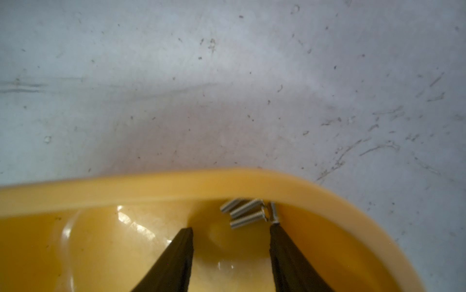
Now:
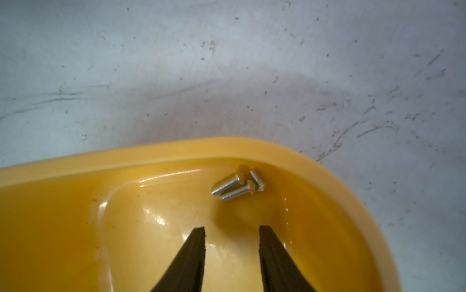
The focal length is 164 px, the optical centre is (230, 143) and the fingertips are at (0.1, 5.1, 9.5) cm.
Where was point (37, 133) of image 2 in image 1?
out of view
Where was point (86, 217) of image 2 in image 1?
[45, 239]
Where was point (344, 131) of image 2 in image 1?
[348, 148]
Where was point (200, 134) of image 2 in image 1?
[193, 143]
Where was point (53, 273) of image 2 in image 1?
out of view
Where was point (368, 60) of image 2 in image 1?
[374, 77]
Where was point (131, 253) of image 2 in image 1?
[104, 280]
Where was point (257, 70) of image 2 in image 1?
[260, 77]
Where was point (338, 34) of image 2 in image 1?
[346, 46]
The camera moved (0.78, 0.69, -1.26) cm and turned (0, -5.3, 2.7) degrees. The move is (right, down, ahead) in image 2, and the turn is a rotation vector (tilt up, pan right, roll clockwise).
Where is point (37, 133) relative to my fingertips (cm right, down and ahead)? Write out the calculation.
Match in image 1: out of view, so can't triangulate
Depth by eye ≈ 12.2 cm
Right of the camera = (x - centre x) · depth / focal length = (37 - 230) · 12.2 / 164 = -14.4 cm
Down from the camera = (y - centre y) · depth / focal length = (133 - 143) · 12.2 / 164 = -0.7 cm
From the fingertips = (right, down, depth) - fingertips = (-14.4, -0.7, 12.2) - (0.1, 5.1, 9.5) = (-14.5, -5.8, 2.7) cm
Is that point where the fingertips would close? no
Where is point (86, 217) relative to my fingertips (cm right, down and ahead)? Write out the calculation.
Match in image 1: (45, 239)
Lens distortion: small
With the camera's turn undone = (45, 239) rotated by (0, 5.3, -2.7) degrees = (80, 238)
Shift in y = 238 - 217 = 21 px
Pixels from centre = 238 - 143 = 95 px
Depth = (focal length · move down - pixels from centre · move ahead) / shift = (164 · 0.69 - 95 · (-1.26)) / 21 = (113.16 - (-119.7)) / 21 = 232.86 / 21 = 11.1 cm
Right of the camera ≈ -9.8 cm
Down from the camera ≈ 4.7 cm
From the fingertips = (right, down, depth) - fingertips = (-9.8, 4.7, 11.1) - (0.1, 5.1, 9.5) = (-9.9, -0.4, 1.6) cm
Is that point where the fingertips would close? no
